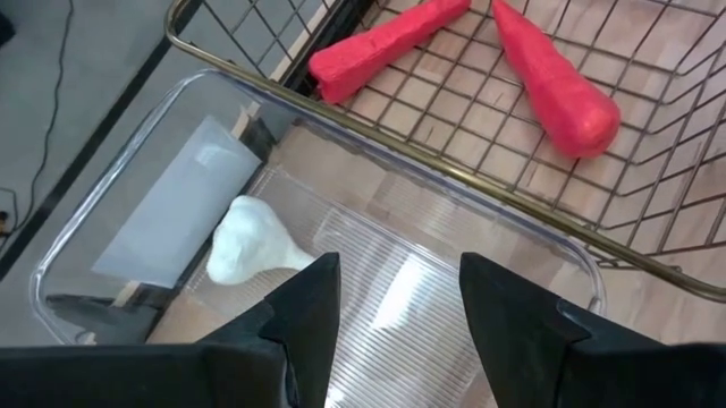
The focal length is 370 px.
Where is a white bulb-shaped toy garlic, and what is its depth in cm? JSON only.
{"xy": [255, 248], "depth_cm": 23.5}
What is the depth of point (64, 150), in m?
1.492
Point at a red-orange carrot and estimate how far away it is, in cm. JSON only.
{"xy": [575, 111], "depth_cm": 22.4}
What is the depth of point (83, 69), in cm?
161.0
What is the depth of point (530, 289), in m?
0.079
